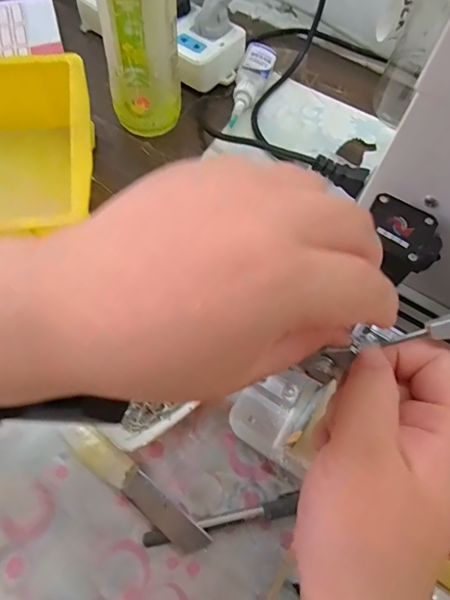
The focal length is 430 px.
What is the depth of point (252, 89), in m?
0.444
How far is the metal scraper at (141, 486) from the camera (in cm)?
28.7
